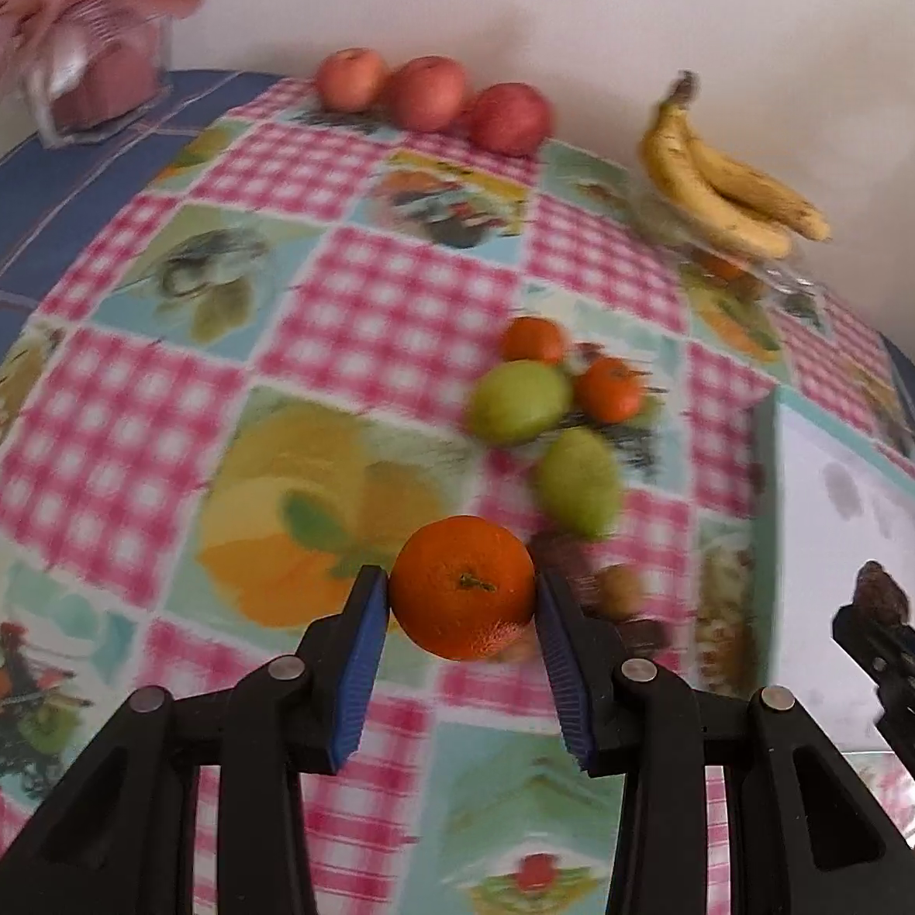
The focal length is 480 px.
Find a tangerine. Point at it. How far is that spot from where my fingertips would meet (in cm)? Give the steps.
Where the fingertips would meet: at (455, 576), depth ≈ 13.1 cm
Tangerine: at (463, 577), depth ≈ 11.4 cm
Ahead = object depth − fingertip depth = 11.4 − 13.1 = -1.7 cm
Right of the fingertips ≈ 0.2 cm
Down from the fingertips ≈ -0.4 cm
Distance = √(ahead² + right² + down²) = √((-1.7)² + 0.2² + (-0.4)²) = 1.8 cm
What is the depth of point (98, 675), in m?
0.143
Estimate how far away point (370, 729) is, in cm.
16.5
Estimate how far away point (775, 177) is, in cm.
37.0
